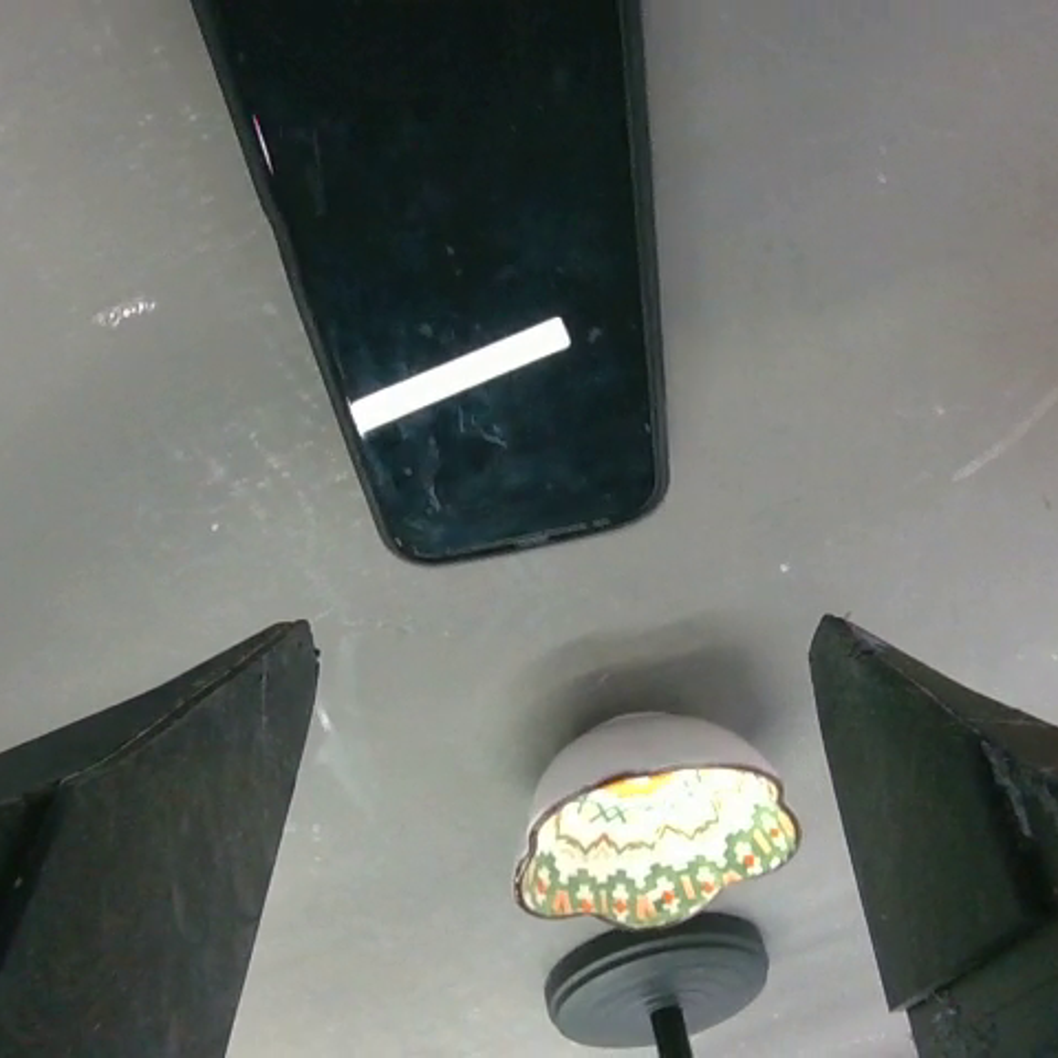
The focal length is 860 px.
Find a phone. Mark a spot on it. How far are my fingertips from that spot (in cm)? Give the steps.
Where the fingertips would meet: at (559, 641), depth ≈ 14.9 cm
Phone: at (446, 153), depth ≈ 16.3 cm
Forward = object depth − fingertip depth = 16.3 − 14.9 = 1.4 cm
Right of the fingertips ≈ -2.1 cm
Down from the fingertips ≈ -9.1 cm
Total distance = √(forward² + right² + down²) = √(1.4² + (-2.1)² + (-9.1)²) = 9.4 cm
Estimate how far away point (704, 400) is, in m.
0.22
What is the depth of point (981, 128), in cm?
18.8
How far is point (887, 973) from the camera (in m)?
0.12
